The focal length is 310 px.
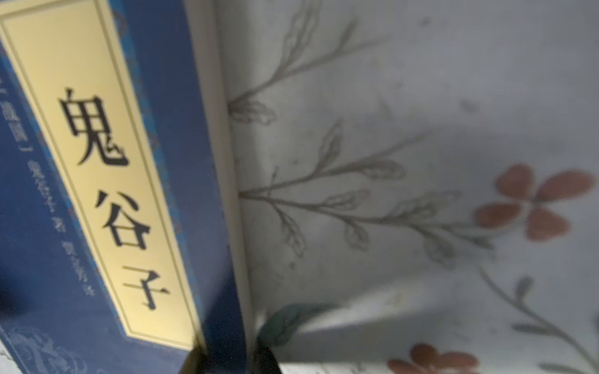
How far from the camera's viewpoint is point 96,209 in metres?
0.071

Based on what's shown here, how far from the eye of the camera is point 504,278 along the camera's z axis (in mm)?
71

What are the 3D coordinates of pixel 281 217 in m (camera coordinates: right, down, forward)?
(-0.005, 0.007, 0.074)

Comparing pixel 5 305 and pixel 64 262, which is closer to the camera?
pixel 64 262

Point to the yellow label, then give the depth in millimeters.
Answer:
(93, 160), 64 millimeters

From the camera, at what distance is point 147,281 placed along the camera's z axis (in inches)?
3.08

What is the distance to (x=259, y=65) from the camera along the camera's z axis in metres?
0.060

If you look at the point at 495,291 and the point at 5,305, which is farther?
the point at 5,305

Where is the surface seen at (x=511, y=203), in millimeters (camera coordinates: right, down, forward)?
(36, 3, 64)

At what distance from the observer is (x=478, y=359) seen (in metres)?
0.081

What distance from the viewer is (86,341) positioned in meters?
0.101

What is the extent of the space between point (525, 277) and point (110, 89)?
0.294 feet

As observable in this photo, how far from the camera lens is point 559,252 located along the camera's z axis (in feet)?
0.220

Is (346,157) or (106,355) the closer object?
(346,157)

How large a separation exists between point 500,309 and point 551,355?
0.046 ft

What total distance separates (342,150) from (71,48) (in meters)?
0.058

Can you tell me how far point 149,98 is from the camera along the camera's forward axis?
56mm

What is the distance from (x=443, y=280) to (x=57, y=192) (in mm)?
96
